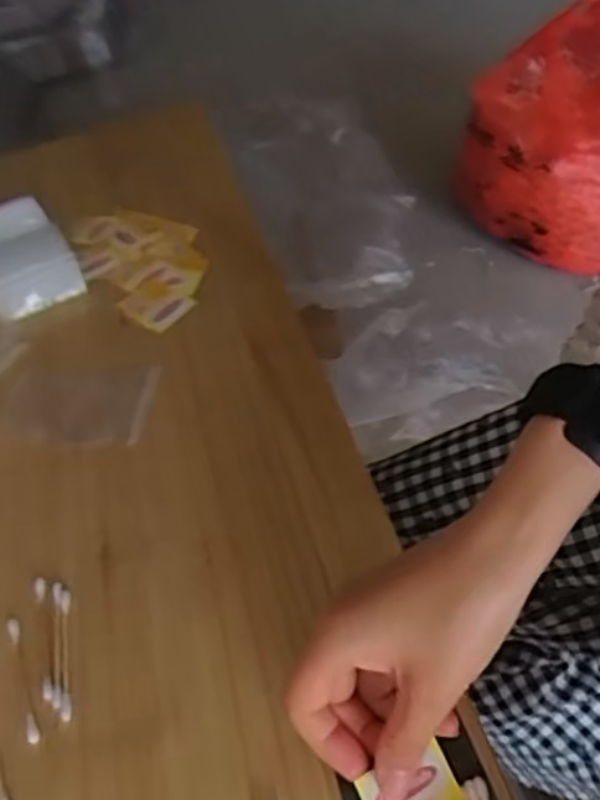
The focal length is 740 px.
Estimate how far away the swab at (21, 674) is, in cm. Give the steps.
Endpoints: (11, 617), (35, 745)
Physical size ~ 6.6 cm
Size in the image = sqrt((35 - 11)**2 + (745 - 617)**2) = 130 px
Distance from the camera = focal length * physical size / size in the image = 740 * 6.6 / 130 = 37.6 cm
